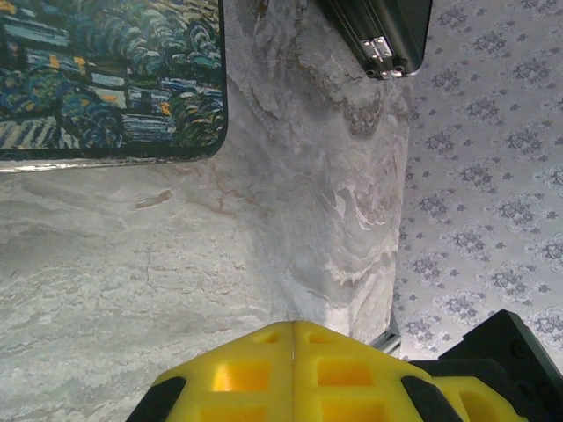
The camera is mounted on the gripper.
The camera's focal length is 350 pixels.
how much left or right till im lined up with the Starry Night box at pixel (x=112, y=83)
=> Left by 4.7 centimeters.
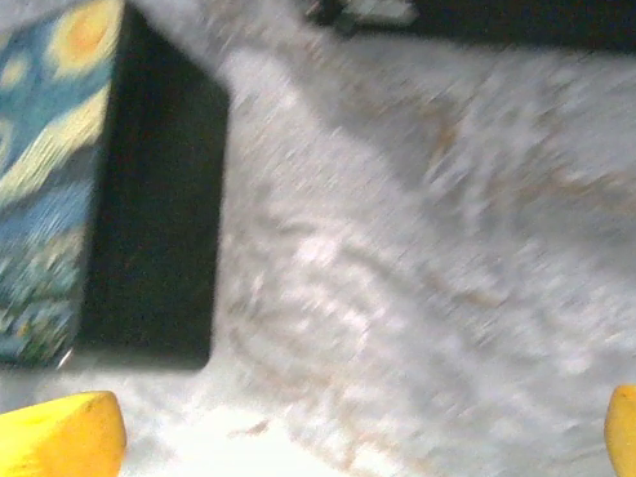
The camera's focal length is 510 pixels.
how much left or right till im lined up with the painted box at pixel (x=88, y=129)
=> Left by 11.8 centimeters.
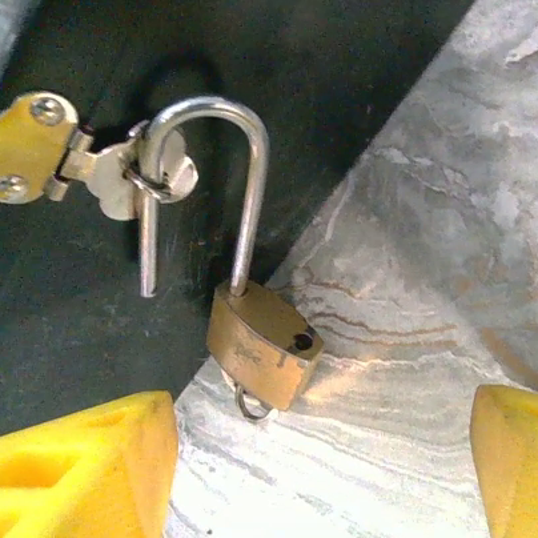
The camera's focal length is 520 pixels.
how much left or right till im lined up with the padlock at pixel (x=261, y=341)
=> Left by 1.4 centimeters.
